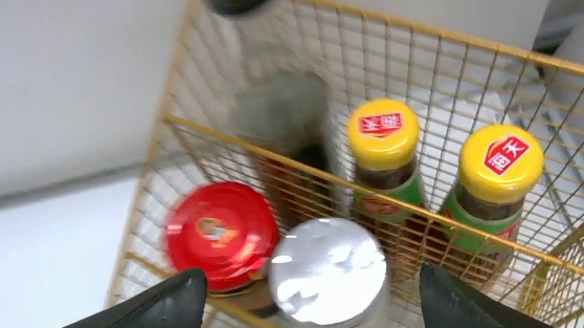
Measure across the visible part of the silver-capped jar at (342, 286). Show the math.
Physical span ~ 5.8 cm
Edge pixels: (269, 286), (388, 286)
Span in the image = 388 - 269 = 119 px
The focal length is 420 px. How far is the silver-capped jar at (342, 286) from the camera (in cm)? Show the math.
Distance = focal length * physical span / span in the image = 420 * 5.8 / 119 = 20.5 cm
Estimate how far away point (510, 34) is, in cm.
43.4
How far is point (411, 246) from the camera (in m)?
0.243
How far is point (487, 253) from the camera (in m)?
0.203
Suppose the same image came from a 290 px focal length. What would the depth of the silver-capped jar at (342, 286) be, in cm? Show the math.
Distance = focal length * physical span / span in the image = 290 * 5.8 / 119 = 14.1 cm
